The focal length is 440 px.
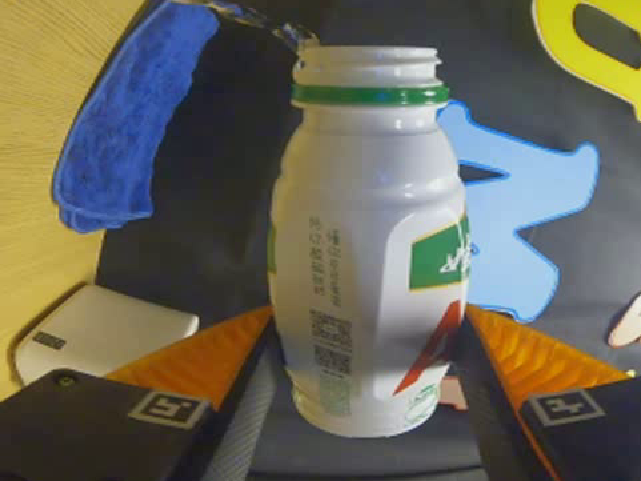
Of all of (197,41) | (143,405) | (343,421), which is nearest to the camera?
(143,405)

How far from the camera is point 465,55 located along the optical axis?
1.456ft

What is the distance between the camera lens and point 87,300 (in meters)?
0.458

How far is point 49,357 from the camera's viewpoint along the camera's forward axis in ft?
1.129

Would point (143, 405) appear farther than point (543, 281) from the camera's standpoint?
No

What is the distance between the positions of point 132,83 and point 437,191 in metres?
0.313

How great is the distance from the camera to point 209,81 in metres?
0.463

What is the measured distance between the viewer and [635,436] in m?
0.057

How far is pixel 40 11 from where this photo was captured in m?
0.174

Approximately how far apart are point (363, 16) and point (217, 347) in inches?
19.26

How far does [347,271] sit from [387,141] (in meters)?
0.035

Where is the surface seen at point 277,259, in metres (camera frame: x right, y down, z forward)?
(-0.011, 0.006, 0.113)

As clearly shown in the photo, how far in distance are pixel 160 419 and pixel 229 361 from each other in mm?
37

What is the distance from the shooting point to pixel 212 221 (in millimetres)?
525

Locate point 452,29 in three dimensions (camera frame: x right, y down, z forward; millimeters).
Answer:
(159, -286, 438)

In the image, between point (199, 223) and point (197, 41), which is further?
point (199, 223)

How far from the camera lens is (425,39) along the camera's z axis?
0.447m

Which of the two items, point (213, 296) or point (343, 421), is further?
point (213, 296)

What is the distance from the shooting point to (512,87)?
0.450m

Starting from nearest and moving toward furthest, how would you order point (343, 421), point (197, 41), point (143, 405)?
point (143, 405) < point (343, 421) < point (197, 41)

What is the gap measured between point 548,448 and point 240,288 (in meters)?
0.509

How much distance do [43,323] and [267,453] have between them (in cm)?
40.2

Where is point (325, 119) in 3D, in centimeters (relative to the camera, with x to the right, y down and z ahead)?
(0.1, -3.1, 9.2)
